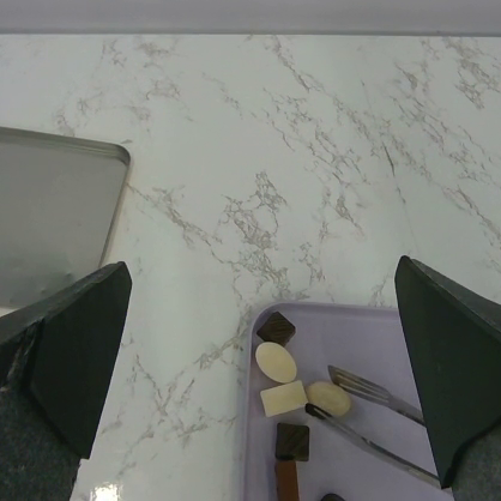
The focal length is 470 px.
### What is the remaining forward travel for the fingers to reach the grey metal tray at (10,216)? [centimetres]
20.6 centimetres or so.

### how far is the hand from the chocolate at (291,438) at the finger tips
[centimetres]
It measures 27.6 centimetres.

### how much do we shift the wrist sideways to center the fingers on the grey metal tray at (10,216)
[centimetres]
Around 24.5 centimetres to the left.

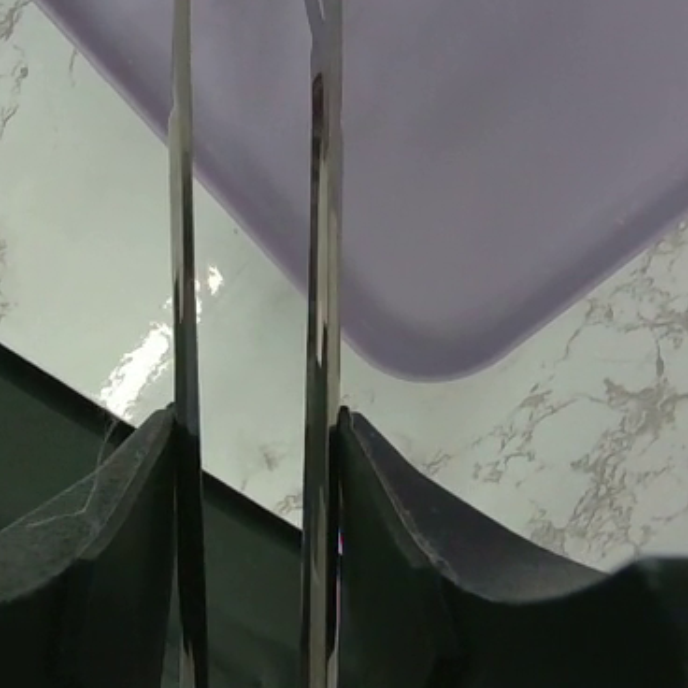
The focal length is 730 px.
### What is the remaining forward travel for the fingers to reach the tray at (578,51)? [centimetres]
11.5 centimetres or so.

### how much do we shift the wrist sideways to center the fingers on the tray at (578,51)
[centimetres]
Around 9.3 centimetres to the right.

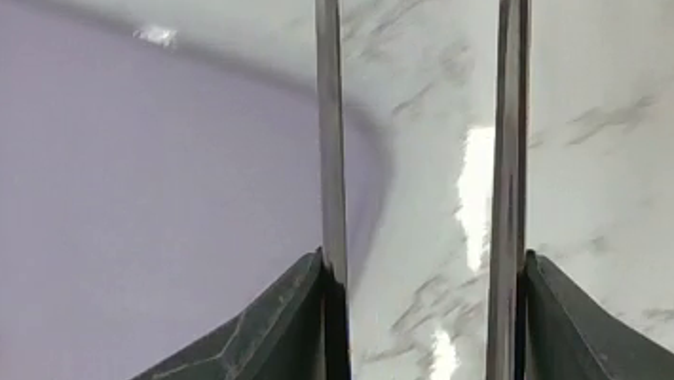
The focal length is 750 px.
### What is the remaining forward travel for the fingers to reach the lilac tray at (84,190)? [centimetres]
11.4 centimetres or so.

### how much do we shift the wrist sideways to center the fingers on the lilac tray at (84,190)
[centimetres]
Around 14.3 centimetres to the left.

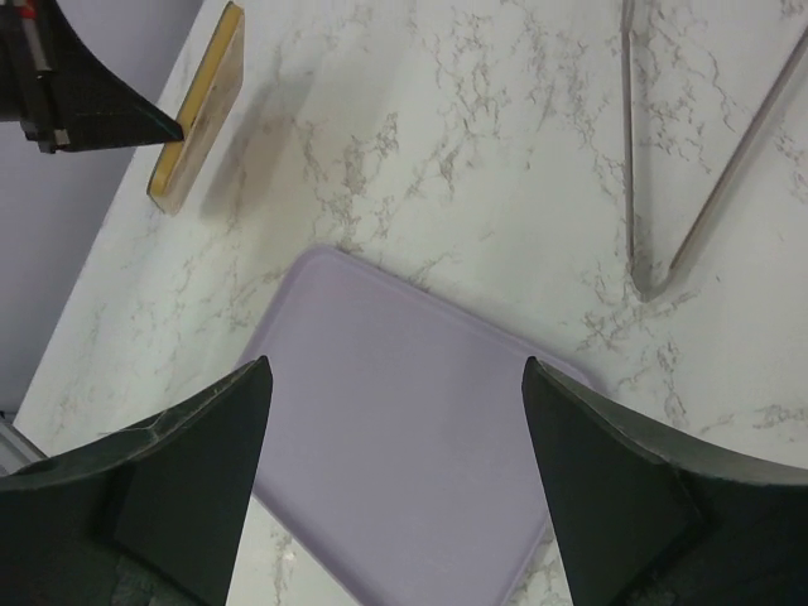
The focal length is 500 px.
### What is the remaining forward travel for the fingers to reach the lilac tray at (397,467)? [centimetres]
6.8 centimetres or so.

